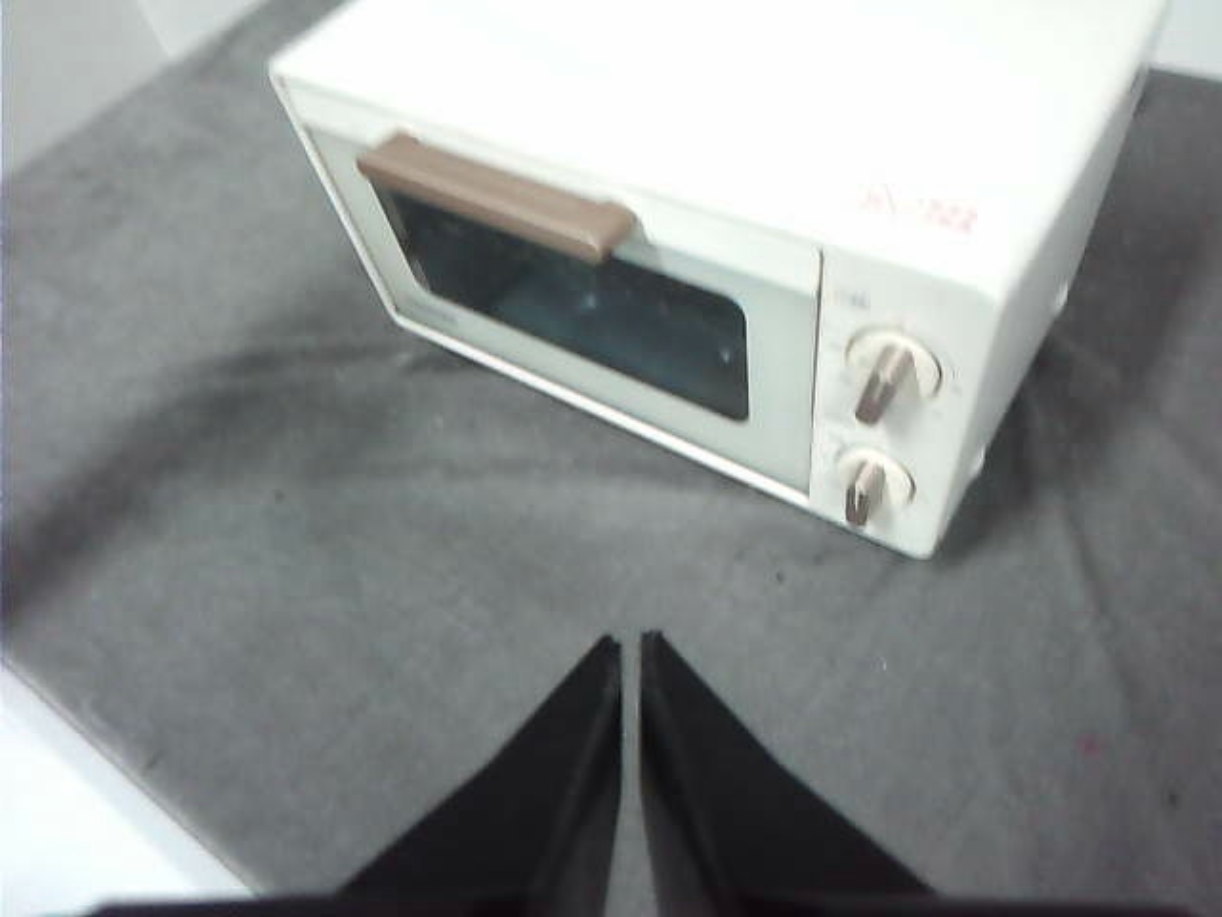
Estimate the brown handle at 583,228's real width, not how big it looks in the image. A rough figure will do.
About 1 in across.
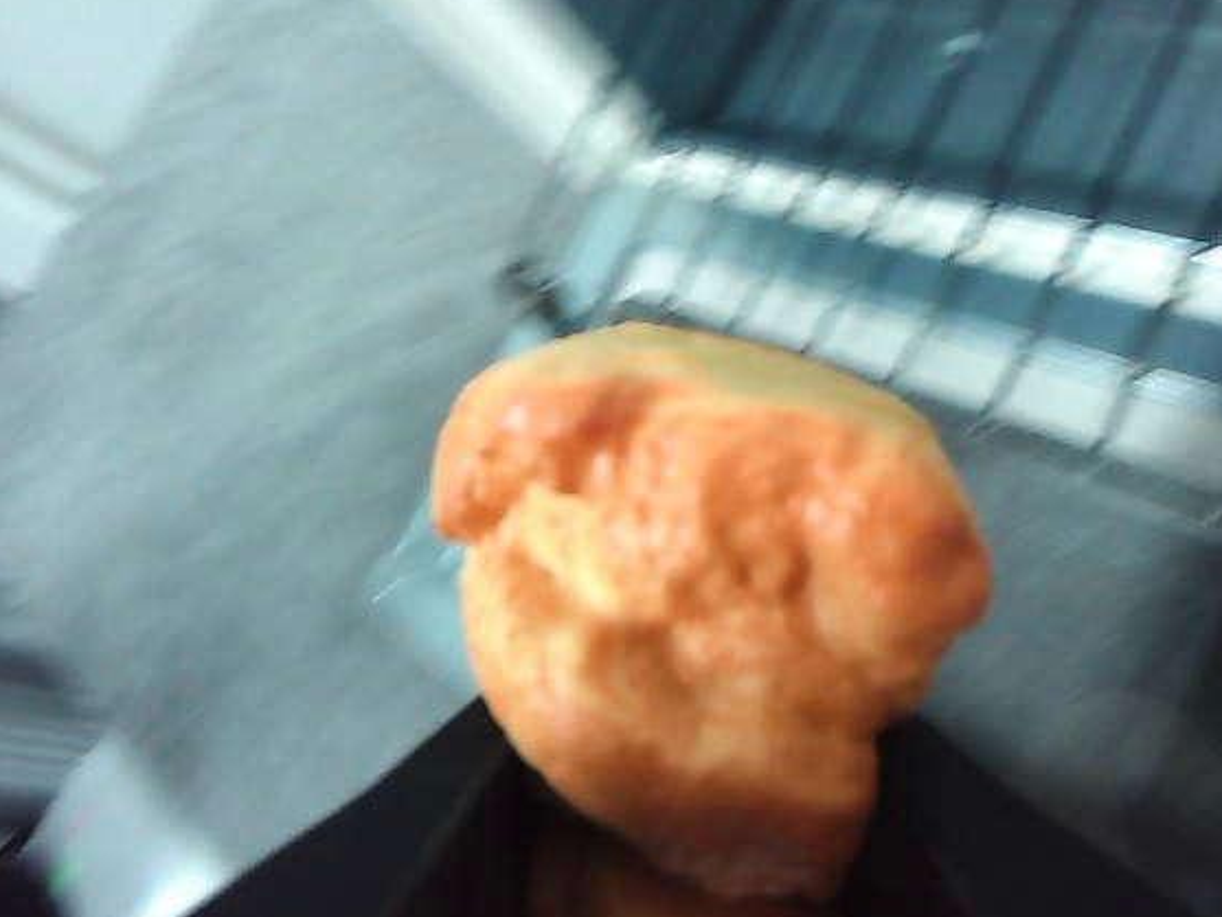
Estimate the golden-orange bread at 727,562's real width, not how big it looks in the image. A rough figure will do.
About 2 in across.
